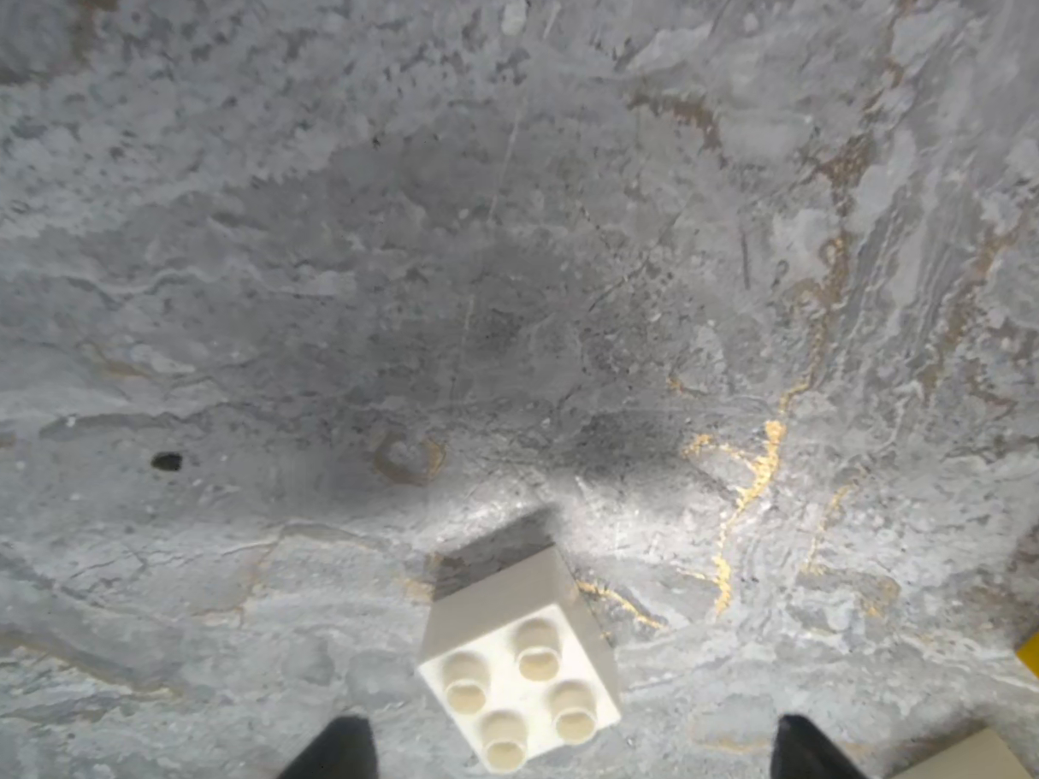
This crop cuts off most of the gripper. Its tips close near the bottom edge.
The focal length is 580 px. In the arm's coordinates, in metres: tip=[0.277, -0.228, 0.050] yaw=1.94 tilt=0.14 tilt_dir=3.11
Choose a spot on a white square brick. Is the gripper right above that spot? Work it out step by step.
White square brick: pixel (520, 676)
Spot straight below the gripper: (568, 657)
Gap right in the image ≈ -0.010 m
Gap up in the image ≈ 0.000 m
Image right, in the arm's axes = (cos(yaw), sin(yaw)) = (cos(1.94), sin(1.94)) = (-0.361, 0.933)
Image up, in the arm's axes = (-sin(yaw), cos(yaw)) = (-0.933, -0.361)
Move = gap right × image right + gap up × image up = -0.010 × (-0.361, 0.933) + 0.000 × (-0.933, -0.361) = (0.004, -0.009) m
Target = tip + move = (0.277, -0.228) + (0.004, -0.009) = (0.281, -0.237) m
Length of the move = √(0.004² + (-0.009)²) = 0.010 m
Lined up (within 0.02 m)? 0.010 < 0.02, so yes
